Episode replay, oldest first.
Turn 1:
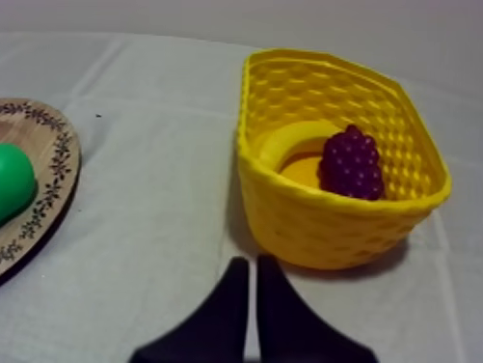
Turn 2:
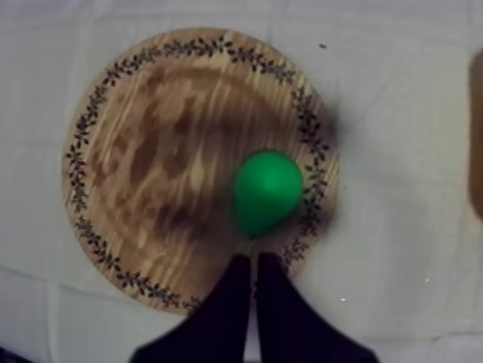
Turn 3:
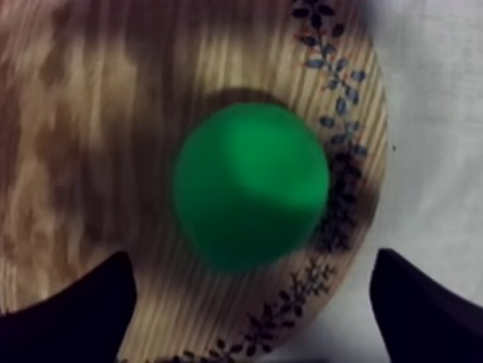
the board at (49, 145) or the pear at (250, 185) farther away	The board
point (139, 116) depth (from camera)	7 inches
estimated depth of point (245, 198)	5 inches
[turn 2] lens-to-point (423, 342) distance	14 inches
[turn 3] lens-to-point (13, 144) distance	7 inches
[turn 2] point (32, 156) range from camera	16 inches
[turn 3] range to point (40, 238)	8 inches
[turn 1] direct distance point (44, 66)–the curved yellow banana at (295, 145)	16 inches
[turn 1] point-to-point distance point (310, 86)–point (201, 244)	9 inches
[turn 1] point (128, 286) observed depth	11 inches
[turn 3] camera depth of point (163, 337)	8 inches
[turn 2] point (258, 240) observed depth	14 inches
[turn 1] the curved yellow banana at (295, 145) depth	15 inches
